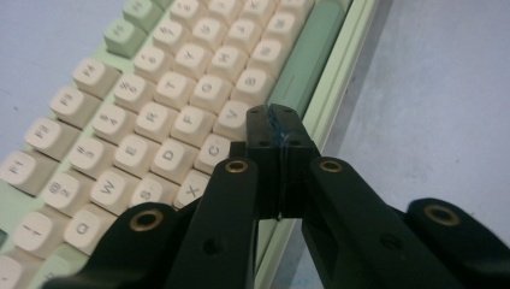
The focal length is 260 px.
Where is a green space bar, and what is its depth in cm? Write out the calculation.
Pixel: (303, 64)
Edges: (293, 48), (326, 62)
Apparent span = √((326 - 293)² + (62 - 48)²) = 36 px
Actual span ≈ 1.8 cm
Distance from the camera = focal length · actual span / apparent span = 260 · 1.8 / 36 = 13.0 cm
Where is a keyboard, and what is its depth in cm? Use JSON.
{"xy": [150, 108], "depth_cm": 12.7}
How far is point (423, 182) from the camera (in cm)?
12.0
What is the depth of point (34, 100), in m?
0.19
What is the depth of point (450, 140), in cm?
12.4
